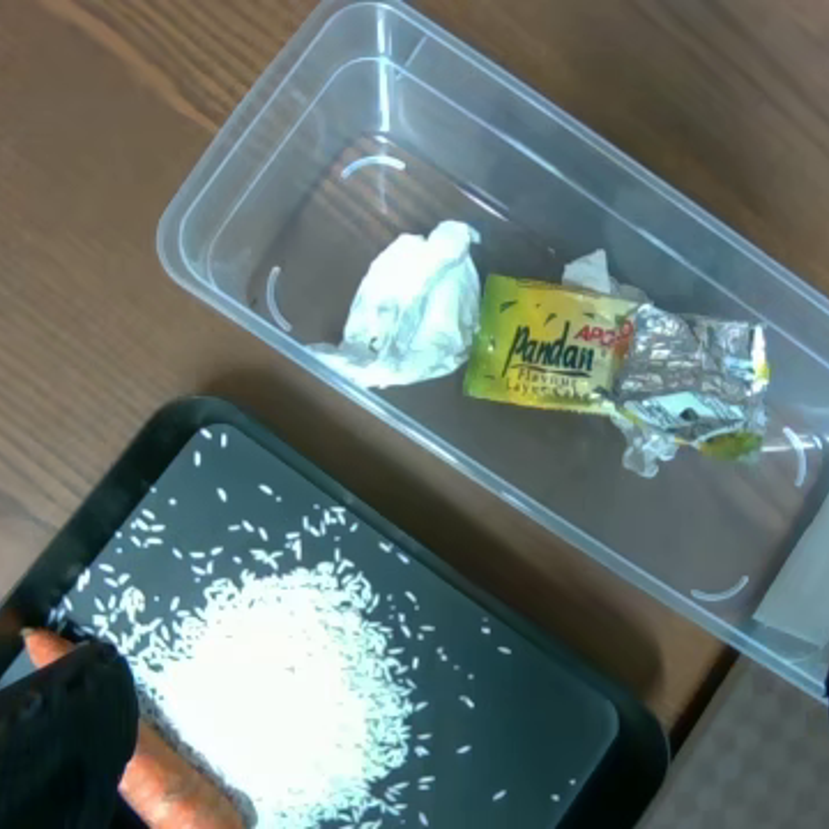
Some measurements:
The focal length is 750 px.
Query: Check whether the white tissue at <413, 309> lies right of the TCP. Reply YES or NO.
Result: NO
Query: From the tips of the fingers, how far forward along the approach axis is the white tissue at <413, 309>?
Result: ~242 mm
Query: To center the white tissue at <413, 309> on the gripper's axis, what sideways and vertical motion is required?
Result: 28 mm left; 30 mm down
